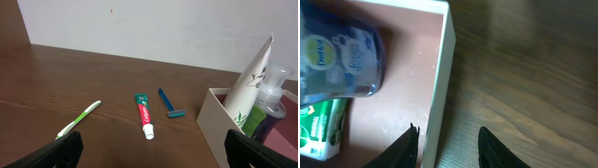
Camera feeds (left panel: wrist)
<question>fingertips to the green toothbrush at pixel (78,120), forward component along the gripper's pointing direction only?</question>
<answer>17.2 cm.</answer>
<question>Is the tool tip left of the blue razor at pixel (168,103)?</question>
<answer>Yes.</answer>
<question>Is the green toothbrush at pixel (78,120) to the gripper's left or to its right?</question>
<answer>Left.</answer>
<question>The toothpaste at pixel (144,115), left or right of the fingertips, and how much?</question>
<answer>Left 1.1 cm.</answer>
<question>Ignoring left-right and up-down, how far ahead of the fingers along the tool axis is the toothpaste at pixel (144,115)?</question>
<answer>18.6 cm.</answer>
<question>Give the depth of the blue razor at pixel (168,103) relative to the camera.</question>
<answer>38.1 cm.</answer>
